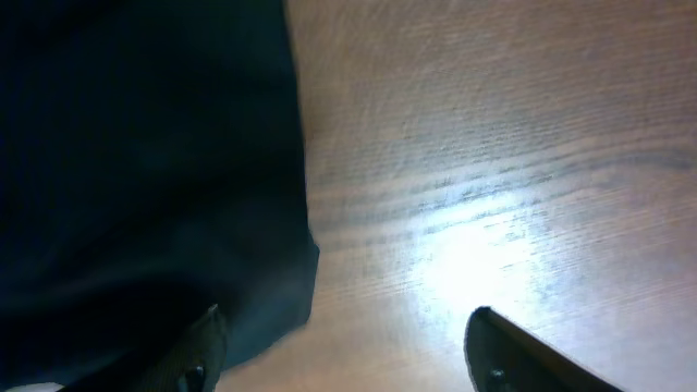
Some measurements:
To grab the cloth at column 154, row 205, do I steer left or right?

left

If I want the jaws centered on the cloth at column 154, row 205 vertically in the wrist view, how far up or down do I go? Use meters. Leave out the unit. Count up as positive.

0.015

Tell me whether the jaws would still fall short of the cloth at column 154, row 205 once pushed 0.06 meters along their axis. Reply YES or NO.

NO

